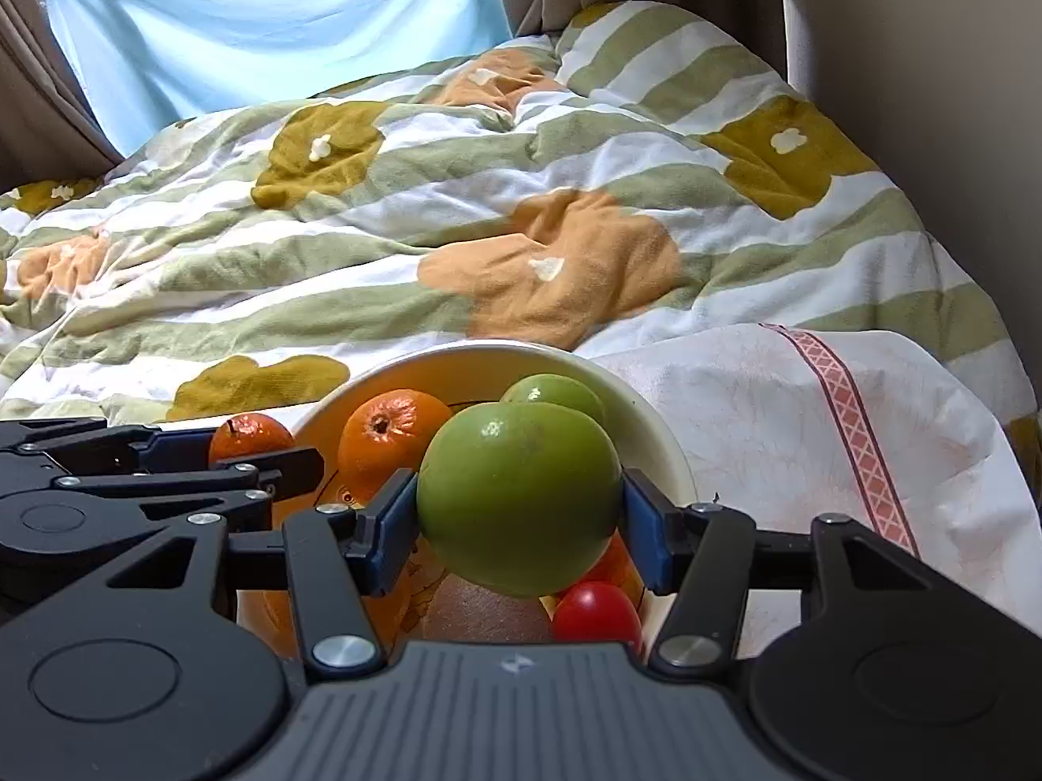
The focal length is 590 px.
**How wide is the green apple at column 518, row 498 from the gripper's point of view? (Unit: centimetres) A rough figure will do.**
4 centimeters

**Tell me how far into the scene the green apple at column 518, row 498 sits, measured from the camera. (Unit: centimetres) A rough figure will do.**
12 centimeters

